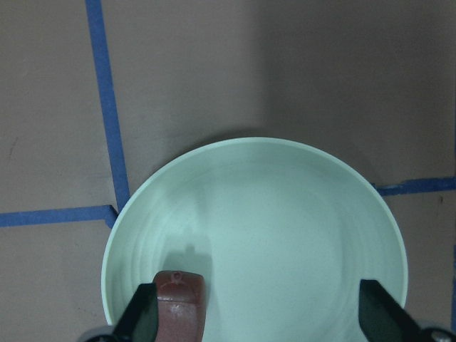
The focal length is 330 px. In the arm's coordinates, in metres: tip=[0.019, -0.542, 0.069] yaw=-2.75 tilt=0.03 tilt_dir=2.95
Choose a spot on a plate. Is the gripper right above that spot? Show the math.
Plate: at (282, 227)
Where the gripper would land: (246, 241)
Offset right in the image ≈ 0.025 m
Offset up in the image ≈ 0.009 m
Image right, in the arm's axes = (cos(yaw), sin(yaw)) = (cos(-2.75), sin(-2.75)) = (-0.924, -0.382)
Image up, in the arm's axes = (-sin(yaw), cos(yaw)) = (0.382, -0.924)
Move = offset right × image right + offset up × image up = 0.025 × (-0.924, -0.382) + 0.009 × (0.382, -0.924) = (-0.020, -0.018) m
New position = tip + move = (0.019, -0.542) + (-0.020, -0.018) = (-0.001, -0.560) m
Distance to move = √((-0.020)² + (-0.018)²) = 0.027 m
Lined up (within 0.02 m)? 0.027 ≥ 0.02, so no
